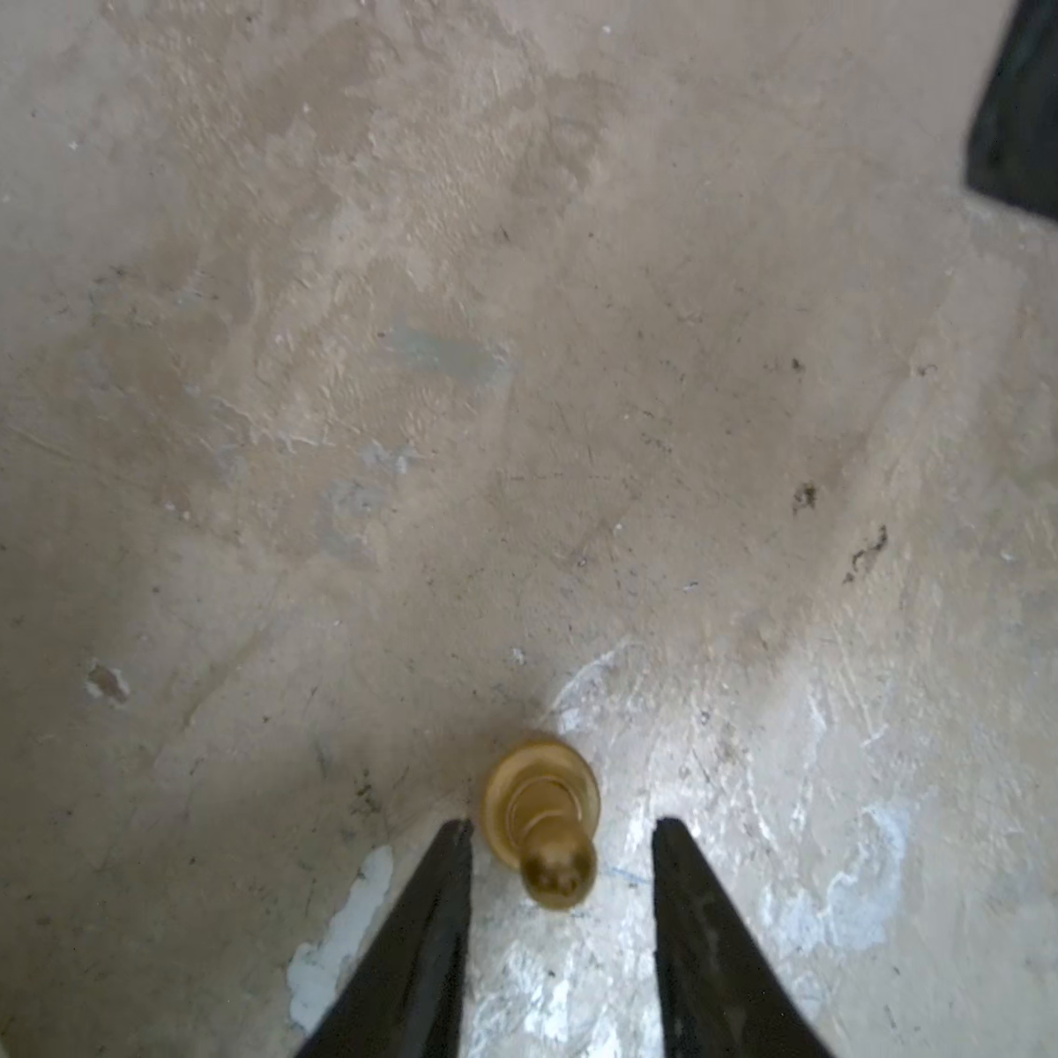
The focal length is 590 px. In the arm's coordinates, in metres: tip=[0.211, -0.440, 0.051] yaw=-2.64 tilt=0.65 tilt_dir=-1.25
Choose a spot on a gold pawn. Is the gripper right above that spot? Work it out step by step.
Gold pawn: pixel (541, 801)
Where the gripper would land: (568, 854)
Error right in the image ≈ -0.002 m
Error up in the image ≈ 0.002 m
Image right, in the arm's axes = (cos(yaw), sin(yaw)) = (cos(-2.64), sin(-2.64)) = (-0.877, -0.481)
Image up, in the arm's axes = (-sin(yaw), cos(yaw)) = (0.481, -0.877)
Move = error right * image right + error up * image up = -0.002 * (-0.877, -0.481) + 0.002 * (0.481, -0.877) = (0.003, -0.001) m
Goal = tip + move = (0.211, -0.440) + (0.003, -0.001) = (0.214, -0.441) m
Distance to move = sqrt(0.003^2 + (-0.001)^2) = 0.003 m
Lined up (within 0.02 m)? 0.003 < 0.02, so yes
